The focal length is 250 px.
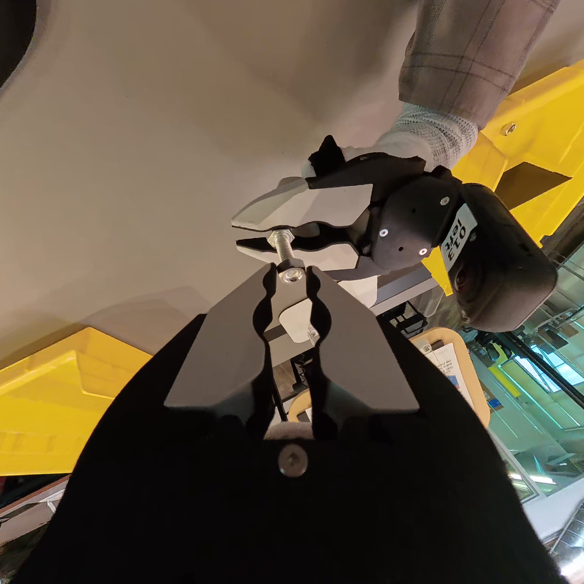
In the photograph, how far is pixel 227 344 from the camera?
3.20 inches

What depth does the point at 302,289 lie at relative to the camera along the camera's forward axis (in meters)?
0.462

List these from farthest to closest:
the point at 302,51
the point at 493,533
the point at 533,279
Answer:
the point at 302,51 → the point at 533,279 → the point at 493,533

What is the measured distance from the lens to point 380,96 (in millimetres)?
263

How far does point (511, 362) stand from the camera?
16.173ft

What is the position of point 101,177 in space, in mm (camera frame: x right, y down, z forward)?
(-174, -105, 224)

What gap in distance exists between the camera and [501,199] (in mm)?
403

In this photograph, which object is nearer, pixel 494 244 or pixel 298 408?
pixel 494 244

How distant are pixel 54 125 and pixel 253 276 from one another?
217 mm

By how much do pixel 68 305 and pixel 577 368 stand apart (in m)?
6.988

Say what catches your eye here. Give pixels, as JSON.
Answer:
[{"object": "thread", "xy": [282, 249]}]

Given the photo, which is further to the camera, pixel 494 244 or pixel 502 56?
pixel 502 56

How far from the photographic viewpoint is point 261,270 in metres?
0.123

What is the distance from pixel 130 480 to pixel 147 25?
264 mm

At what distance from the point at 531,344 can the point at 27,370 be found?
656.4 centimetres

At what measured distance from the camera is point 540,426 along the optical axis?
4.108m

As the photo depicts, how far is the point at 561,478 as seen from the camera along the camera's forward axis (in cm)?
306.5

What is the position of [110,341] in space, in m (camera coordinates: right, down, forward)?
(-0.263, 0.071, 0.354)
